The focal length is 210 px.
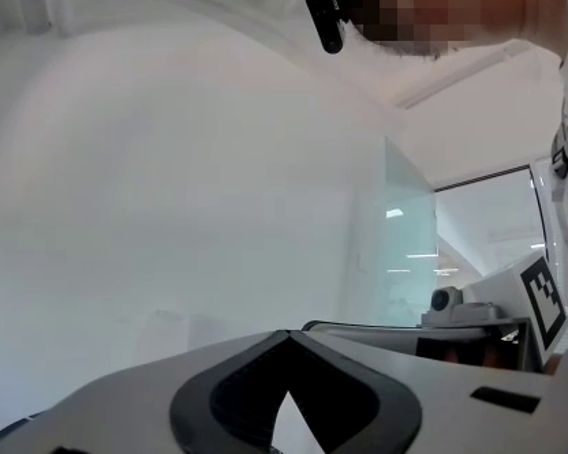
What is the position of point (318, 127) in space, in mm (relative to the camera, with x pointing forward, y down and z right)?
(1100, -571, 198)

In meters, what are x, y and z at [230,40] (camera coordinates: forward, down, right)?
(0.902, -1.052, -0.305)

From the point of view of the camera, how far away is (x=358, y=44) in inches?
57.76

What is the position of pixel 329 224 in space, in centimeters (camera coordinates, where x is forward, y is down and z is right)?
(102.5, -1.4, 23.1)

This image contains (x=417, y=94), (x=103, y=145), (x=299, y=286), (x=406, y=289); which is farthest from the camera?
(x=417, y=94)

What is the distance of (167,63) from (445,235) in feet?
10.567

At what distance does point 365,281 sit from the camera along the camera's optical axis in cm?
108.7

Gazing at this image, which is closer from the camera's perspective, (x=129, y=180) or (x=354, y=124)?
(x=129, y=180)

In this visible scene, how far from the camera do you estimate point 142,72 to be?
65.8cm

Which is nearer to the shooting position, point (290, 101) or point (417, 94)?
point (290, 101)

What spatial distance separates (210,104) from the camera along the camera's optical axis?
0.802 m

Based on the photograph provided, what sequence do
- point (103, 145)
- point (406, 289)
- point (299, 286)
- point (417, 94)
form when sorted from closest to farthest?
point (103, 145), point (299, 286), point (406, 289), point (417, 94)

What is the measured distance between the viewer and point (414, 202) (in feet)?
4.652

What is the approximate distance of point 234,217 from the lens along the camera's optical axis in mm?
791

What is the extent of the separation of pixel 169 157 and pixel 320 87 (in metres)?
1.044

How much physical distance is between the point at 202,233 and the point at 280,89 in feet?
2.896

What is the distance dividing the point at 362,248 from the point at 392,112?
1896mm

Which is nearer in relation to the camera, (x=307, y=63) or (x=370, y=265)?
(x=370, y=265)

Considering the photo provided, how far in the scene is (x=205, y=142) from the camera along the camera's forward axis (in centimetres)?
77.2

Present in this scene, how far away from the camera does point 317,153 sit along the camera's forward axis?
3.474 feet

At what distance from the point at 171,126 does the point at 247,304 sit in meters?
0.764

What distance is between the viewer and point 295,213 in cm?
93.5

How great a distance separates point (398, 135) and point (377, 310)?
1922 millimetres
